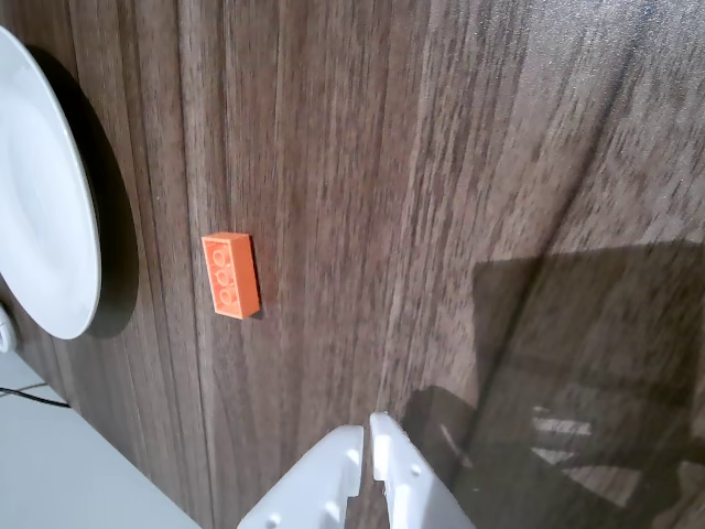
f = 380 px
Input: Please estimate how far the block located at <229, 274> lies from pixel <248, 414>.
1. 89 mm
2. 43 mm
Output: 1
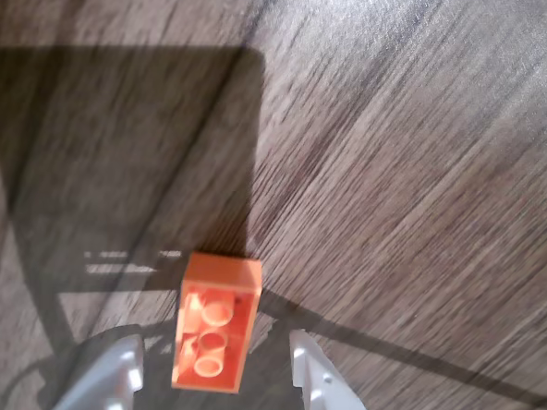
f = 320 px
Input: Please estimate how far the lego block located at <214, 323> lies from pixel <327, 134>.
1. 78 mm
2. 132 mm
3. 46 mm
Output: 3
